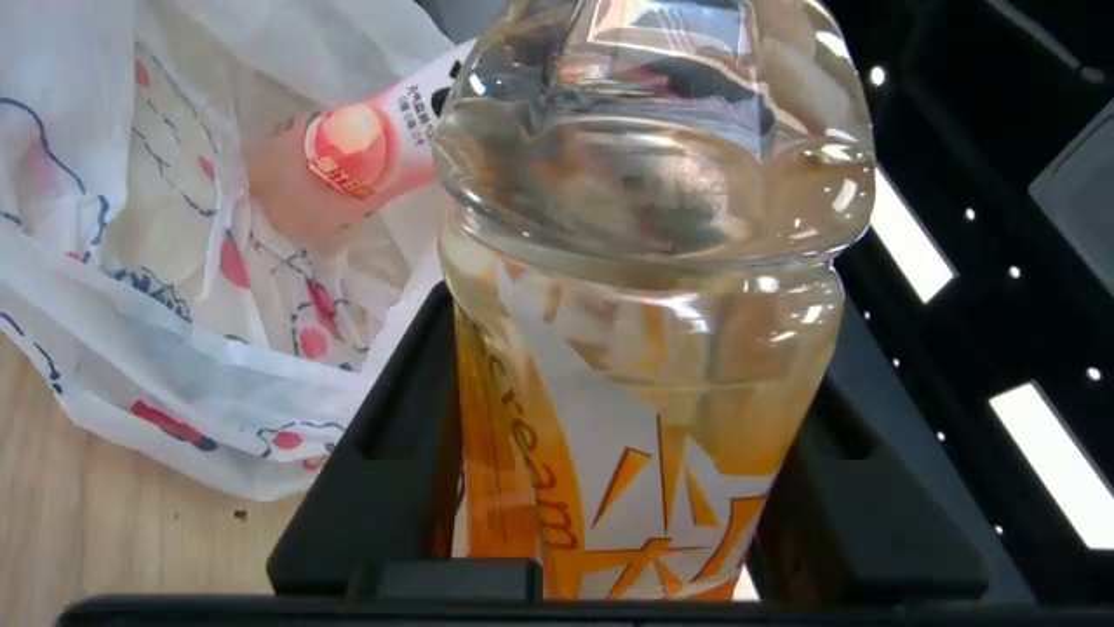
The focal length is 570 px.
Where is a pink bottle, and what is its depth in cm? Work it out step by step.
Pixel: (345, 155)
Opposite edges: (355, 104), (400, 194)
Apparent span = sqrt((400 - 355)^2 + (194 - 104)^2) = 101 px
True span: about 5.3 cm
Depth = focal length * true span / apparent span = 570 * 5.3 / 101 = 29.9 cm
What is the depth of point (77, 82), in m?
0.211
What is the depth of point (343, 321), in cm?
35.0
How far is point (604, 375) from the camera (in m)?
0.076
